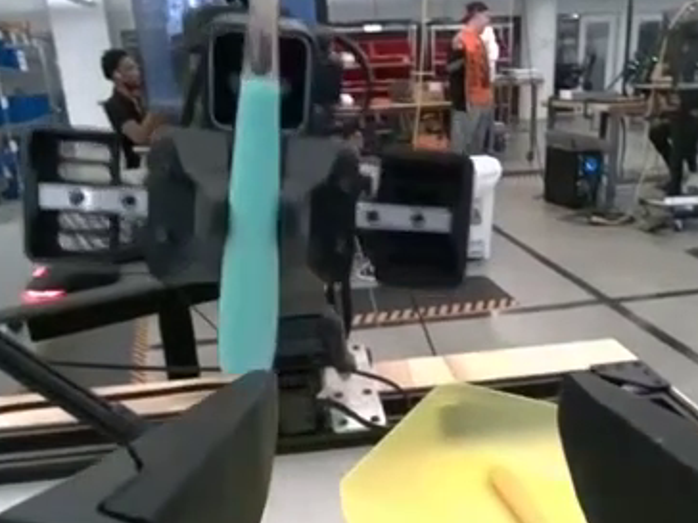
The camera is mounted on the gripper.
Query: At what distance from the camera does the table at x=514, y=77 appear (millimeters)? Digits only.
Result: 5149
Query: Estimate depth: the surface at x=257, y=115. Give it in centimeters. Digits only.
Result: 17.3
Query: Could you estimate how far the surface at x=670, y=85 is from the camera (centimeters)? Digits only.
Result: 413.6
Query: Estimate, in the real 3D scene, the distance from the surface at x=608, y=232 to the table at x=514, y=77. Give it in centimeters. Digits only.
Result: 161.1
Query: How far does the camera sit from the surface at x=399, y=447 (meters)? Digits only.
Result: 0.499
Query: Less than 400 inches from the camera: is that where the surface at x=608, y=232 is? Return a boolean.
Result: true
